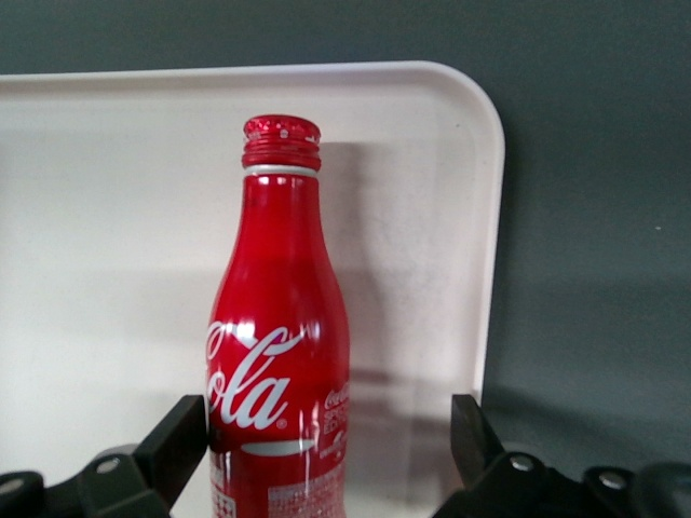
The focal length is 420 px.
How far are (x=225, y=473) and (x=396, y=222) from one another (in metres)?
0.111

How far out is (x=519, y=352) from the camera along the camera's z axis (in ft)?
0.541

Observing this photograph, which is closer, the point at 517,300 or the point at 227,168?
the point at 517,300

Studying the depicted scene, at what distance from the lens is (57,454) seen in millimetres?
221

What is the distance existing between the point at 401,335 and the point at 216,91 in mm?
139

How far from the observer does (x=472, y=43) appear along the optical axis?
0.167m

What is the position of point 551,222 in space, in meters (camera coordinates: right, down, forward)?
(0.078, -0.014, 0.161)

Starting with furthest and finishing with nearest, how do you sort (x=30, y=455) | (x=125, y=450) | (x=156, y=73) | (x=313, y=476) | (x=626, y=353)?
(x=30, y=455)
(x=156, y=73)
(x=626, y=353)
(x=313, y=476)
(x=125, y=450)

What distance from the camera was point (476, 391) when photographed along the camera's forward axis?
165 mm

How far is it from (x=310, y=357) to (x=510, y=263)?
0.289 feet

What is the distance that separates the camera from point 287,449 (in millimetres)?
131

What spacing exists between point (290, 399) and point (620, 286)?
128 mm

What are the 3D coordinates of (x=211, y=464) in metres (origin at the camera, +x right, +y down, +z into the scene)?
(-0.048, 0.070, 0.141)

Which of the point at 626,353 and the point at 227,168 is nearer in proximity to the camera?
the point at 626,353

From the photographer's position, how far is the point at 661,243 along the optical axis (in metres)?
0.152

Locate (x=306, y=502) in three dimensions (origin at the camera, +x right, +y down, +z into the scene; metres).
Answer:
(-0.014, 0.079, 0.134)

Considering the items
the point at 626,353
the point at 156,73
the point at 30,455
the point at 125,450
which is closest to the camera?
the point at 125,450

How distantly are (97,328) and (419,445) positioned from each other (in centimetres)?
16.9

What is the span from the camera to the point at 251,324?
131 millimetres

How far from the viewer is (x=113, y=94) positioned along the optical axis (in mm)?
205

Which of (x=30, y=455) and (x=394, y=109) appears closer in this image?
(x=394, y=109)

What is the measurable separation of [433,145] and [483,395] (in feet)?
0.342

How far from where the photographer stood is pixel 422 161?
17.1cm
